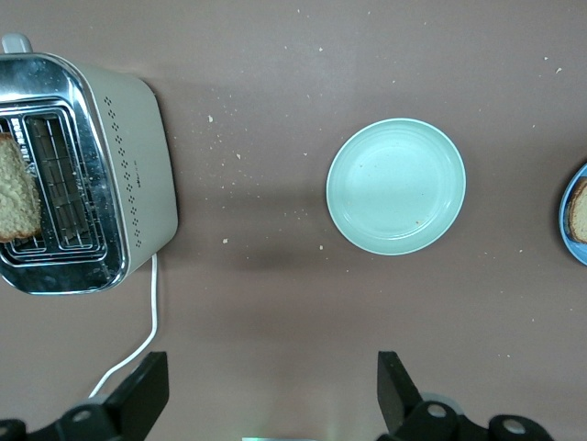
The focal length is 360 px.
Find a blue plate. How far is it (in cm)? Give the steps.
Pixel: (396, 186)
Opposite edges: (345, 237), (446, 136)
Size in the image = √((446 - 345)² + (237 - 136)²) = 143 px
Real size ≈ 19.8 cm
Depth = focal length × real size / size in the image = 360 × 19.8 / 143 = 49.8 cm
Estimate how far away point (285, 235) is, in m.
0.56
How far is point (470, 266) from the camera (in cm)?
55.9
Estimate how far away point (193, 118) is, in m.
0.51
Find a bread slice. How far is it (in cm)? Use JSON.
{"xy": [19, 195], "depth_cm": 36.6}
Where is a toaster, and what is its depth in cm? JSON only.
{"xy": [84, 123], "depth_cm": 34.0}
